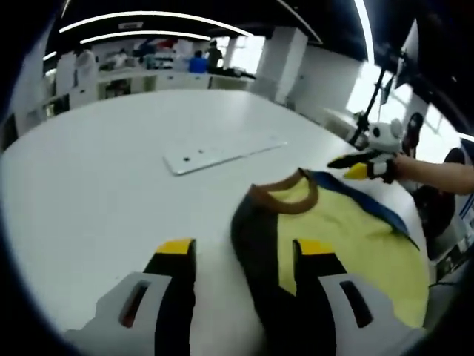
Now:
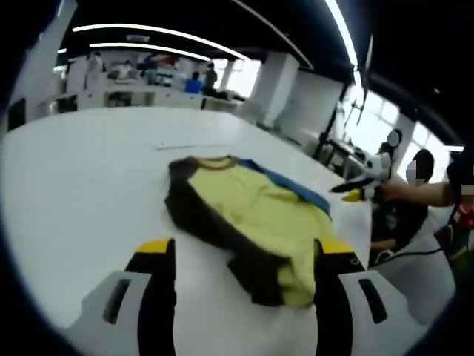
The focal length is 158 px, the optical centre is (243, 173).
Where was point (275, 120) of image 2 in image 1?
[287, 96]
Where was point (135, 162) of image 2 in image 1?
[142, 224]
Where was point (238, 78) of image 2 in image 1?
[242, 55]
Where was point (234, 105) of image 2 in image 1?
[244, 82]
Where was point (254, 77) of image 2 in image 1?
[259, 53]
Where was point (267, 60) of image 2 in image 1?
[273, 35]
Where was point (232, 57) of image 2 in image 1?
[234, 34]
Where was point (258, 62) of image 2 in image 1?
[263, 38]
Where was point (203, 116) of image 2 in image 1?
[224, 98]
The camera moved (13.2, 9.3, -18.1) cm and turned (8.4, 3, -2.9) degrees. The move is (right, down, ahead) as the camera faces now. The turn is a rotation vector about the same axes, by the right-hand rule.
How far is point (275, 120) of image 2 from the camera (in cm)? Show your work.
In image 1: (287, 96)
Lens distortion: too large to triangulate
Estimated depth ≈ 408.8 cm
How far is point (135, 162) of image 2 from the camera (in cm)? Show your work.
In image 1: (142, 224)
Lens distortion: too large to triangulate
Estimated depth ≈ 30.0 cm
